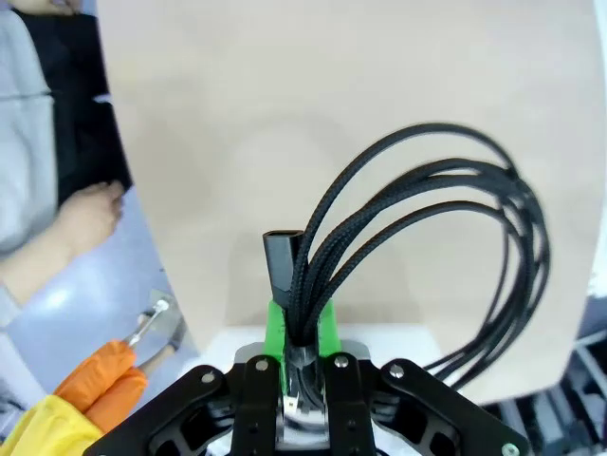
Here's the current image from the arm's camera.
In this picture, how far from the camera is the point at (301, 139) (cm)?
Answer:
35 centimetres
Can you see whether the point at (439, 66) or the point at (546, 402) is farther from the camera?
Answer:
The point at (546, 402)
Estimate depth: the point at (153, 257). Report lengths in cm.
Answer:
152 centimetres
